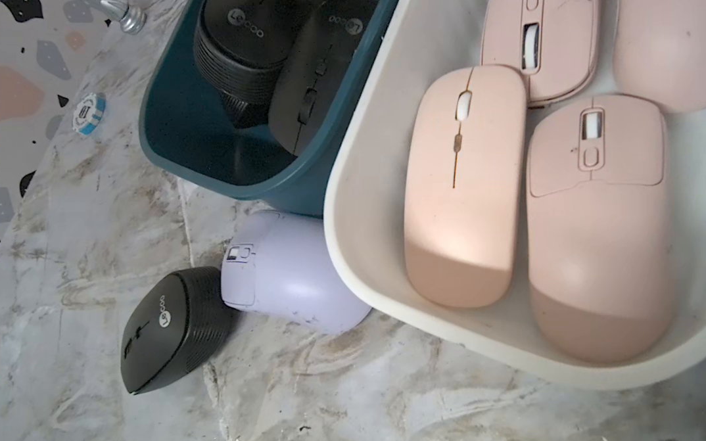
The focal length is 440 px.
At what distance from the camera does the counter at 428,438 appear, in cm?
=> 20.2cm
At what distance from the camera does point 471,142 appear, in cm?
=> 20.0cm
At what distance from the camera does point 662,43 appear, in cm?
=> 17.3cm
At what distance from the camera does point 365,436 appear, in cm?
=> 22.1cm
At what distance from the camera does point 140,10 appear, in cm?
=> 51.4cm
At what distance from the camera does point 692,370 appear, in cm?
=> 15.0cm
